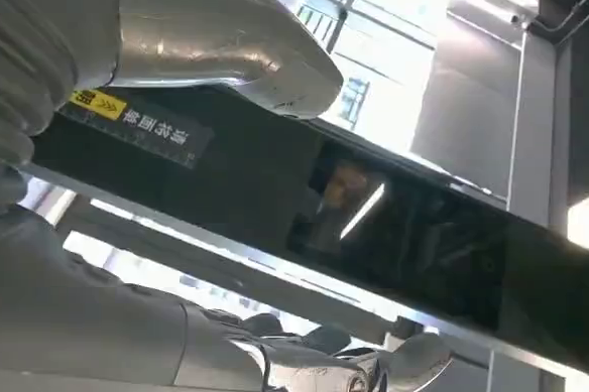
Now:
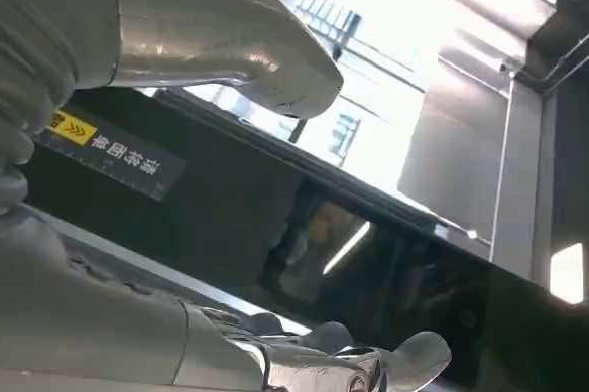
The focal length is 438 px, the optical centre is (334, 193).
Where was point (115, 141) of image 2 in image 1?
[145, 114]
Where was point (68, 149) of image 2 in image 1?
[101, 124]
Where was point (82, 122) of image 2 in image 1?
[112, 98]
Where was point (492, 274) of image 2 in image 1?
[509, 227]
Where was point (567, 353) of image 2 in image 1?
[584, 294]
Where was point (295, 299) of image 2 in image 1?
[323, 253]
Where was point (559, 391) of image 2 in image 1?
[576, 329]
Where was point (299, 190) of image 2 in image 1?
[320, 153]
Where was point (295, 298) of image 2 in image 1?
[323, 252]
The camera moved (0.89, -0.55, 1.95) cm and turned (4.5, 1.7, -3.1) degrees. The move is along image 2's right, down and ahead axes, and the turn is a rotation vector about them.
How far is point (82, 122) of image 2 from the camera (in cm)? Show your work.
Match in image 1: (112, 98)
Lens distortion: small
With the camera's turn undone = (112, 98) rotated by (-4.5, -1.7, 3.1) degrees = (103, 120)
Shift in x = 103 − 82 = 21 px
Pixels from centre = 103 − 334 = -231 px
Depth = (focal length × move right − pixels from centre × move ahead) / shift = (438 × 0.89 − (-231) × 1.95) / 21 = (389.82 − (-450.45)) / 21 = 840.27 / 21 = 40.0 cm
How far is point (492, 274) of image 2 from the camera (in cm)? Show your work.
Match in image 1: (509, 227)
Lens distortion: small
With the camera's turn undone = (509, 227) rotated by (-4.5, -1.7, 3.1) degrees = (493, 270)
Shift in y = 270 − 274 = -4 px, too small to triangulate
Depth ≈ 46.8 cm
